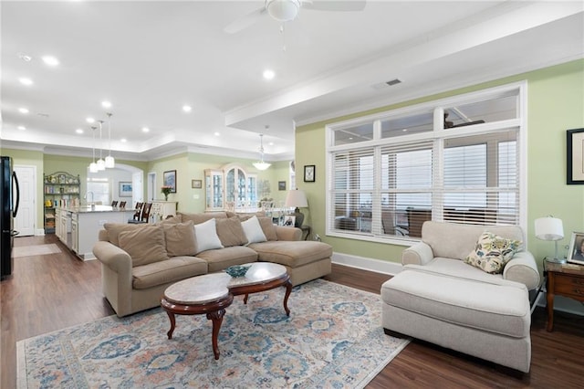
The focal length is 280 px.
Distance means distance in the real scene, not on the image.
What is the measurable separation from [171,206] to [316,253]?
6.61 metres

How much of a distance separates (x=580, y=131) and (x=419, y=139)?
5.39ft

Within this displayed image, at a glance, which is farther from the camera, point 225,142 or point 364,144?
point 225,142

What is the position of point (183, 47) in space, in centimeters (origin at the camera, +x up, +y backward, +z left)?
(180, -339, 132)

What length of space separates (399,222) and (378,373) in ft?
9.19

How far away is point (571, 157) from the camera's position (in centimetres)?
291

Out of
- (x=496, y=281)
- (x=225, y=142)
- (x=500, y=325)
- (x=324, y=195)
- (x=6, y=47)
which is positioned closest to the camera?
(x=500, y=325)

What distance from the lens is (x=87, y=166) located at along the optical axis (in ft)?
32.3

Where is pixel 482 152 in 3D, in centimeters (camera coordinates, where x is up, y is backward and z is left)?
(55, -363, -248)

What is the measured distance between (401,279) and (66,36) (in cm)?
441

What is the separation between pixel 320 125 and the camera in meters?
5.24

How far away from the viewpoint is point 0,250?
3.99 metres

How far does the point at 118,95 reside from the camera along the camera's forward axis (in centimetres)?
509

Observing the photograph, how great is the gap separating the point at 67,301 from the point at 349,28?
4439 millimetres

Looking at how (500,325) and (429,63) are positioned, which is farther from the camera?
(429,63)

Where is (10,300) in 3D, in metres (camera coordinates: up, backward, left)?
(-1.23, -3.22, 3.26)

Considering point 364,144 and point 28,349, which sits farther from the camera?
point 364,144

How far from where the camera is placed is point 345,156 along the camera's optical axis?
502 cm

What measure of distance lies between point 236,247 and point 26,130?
793cm

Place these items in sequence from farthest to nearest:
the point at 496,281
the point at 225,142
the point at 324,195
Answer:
1. the point at 225,142
2. the point at 324,195
3. the point at 496,281

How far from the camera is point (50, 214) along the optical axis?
9.02 meters

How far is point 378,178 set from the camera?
4.57m

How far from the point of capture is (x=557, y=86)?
301 centimetres
